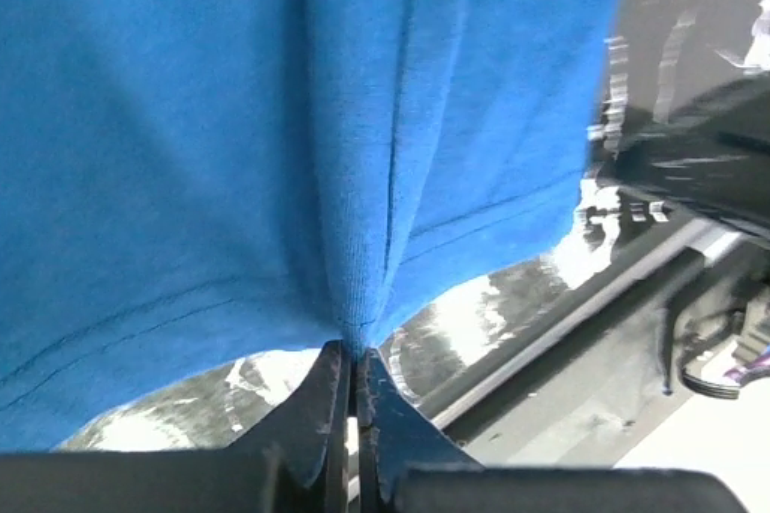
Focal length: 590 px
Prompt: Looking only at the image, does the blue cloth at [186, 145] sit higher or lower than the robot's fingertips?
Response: Higher.

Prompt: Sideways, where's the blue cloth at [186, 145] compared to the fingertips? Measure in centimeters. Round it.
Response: Left by 4 centimeters.

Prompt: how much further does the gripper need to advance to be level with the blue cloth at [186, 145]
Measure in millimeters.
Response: 21 millimeters.

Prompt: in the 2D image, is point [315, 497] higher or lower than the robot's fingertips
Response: Lower.

